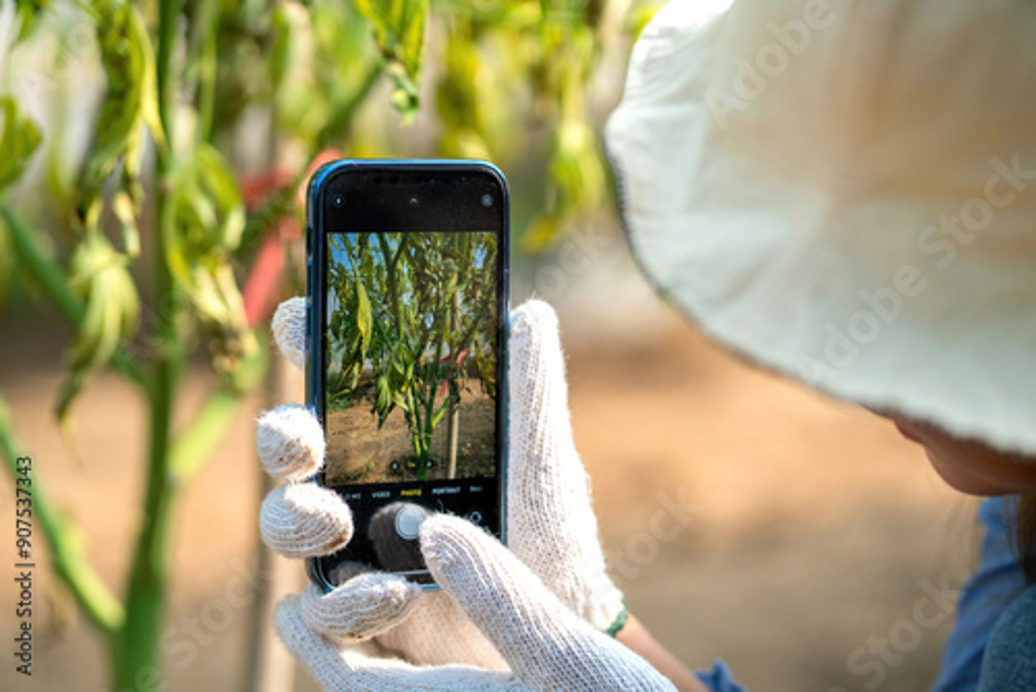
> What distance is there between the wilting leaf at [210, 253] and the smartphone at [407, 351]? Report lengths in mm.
Best guess: 146 mm.
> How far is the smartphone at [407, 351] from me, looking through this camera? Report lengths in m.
That's 0.579 m.
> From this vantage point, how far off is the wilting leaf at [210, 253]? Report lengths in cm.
The wilting leaf at [210, 253] sits about 68.7 cm away.
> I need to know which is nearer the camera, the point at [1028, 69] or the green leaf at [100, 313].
The point at [1028, 69] sits closer.
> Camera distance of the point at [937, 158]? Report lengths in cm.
I'd estimate 44.8 cm.
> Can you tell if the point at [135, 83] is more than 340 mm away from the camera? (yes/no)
yes
